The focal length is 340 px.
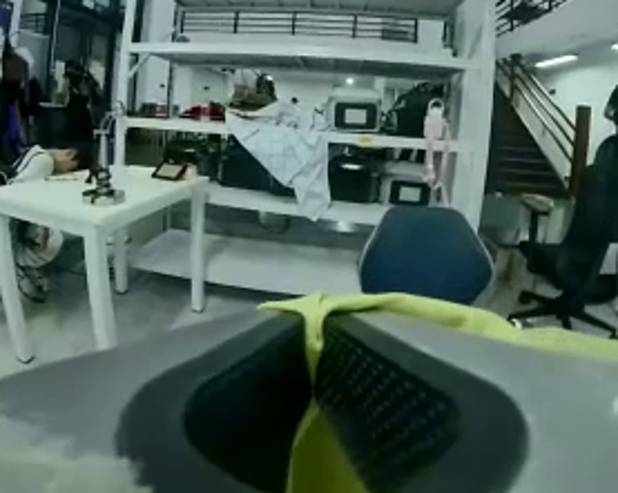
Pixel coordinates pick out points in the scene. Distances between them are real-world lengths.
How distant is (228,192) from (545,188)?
174.87 inches

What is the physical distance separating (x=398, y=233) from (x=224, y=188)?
3.707ft

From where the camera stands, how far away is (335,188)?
1.849 metres

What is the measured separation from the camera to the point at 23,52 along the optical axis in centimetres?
299.9

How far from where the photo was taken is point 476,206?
200.7cm

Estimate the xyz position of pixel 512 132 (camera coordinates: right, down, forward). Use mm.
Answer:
(3263, -1626, 4709)

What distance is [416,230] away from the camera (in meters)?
1.108

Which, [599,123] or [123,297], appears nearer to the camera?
[123,297]

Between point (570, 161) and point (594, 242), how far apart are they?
363.1 cm

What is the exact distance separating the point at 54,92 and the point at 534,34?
7851mm

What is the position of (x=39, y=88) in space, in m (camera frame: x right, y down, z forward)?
(-3.674, -1.862, 3.441)

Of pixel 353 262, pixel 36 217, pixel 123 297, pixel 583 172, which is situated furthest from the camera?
pixel 353 262

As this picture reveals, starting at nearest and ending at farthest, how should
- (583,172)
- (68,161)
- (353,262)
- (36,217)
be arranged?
(36,217) → (583,172) → (68,161) → (353,262)

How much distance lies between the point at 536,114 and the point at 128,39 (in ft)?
18.751

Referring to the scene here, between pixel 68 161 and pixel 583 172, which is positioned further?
pixel 68 161

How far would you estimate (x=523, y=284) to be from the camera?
2.262m

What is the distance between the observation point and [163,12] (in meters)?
5.999

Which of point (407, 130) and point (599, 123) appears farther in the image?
point (599, 123)

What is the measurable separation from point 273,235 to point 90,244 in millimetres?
1549

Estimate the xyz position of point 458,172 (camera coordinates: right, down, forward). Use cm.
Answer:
(92.3, -41.4, 195.8)

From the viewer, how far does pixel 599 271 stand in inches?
53.90

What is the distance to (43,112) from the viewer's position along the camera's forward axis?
3.674 metres

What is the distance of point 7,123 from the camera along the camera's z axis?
3.047 m
